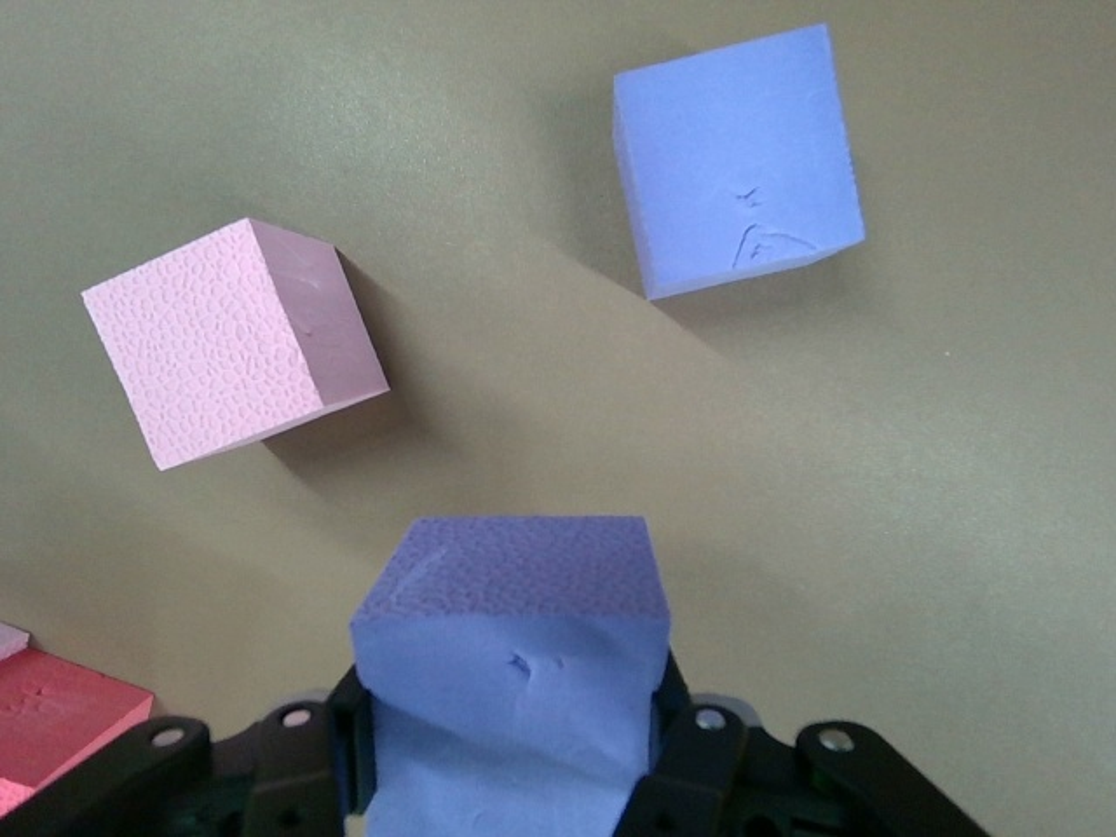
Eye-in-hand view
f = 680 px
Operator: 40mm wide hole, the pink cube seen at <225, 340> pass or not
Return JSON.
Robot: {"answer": false}
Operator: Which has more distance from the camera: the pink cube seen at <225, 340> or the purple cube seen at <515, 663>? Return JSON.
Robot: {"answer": "pink cube"}
